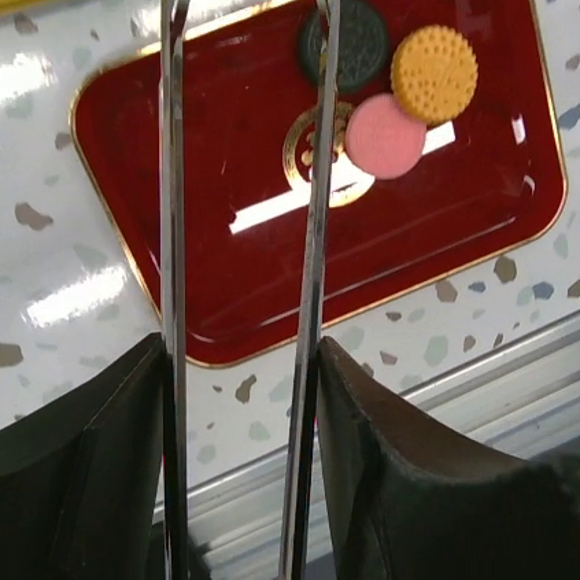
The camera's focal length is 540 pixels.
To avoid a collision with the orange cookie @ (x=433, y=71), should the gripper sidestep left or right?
left
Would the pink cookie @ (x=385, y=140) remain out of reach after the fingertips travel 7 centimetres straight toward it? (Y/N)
Y
